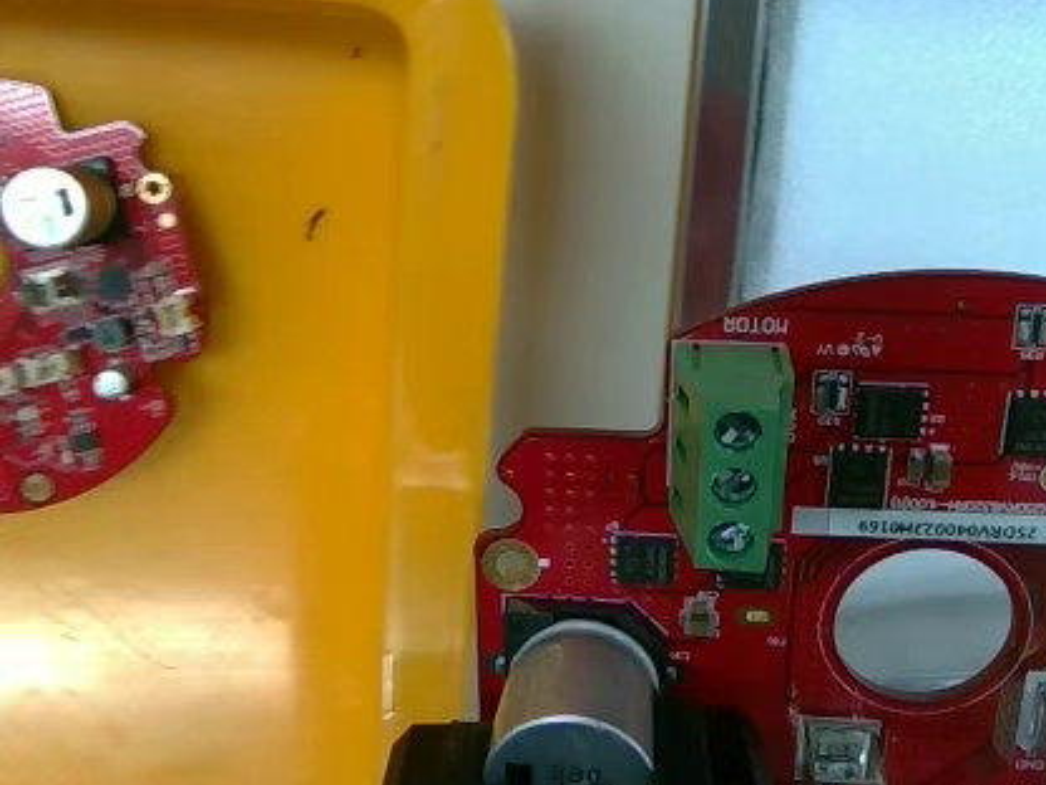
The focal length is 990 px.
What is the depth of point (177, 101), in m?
0.21
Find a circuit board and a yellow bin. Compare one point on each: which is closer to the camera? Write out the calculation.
Circuit board: at (99, 270), depth ≈ 20.3 cm
Yellow bin: at (194, 695), depth ≈ 24.4 cm
Depths: 20.3 < 24.4
Closer: circuit board
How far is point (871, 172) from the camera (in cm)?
22.1
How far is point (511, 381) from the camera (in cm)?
23.3
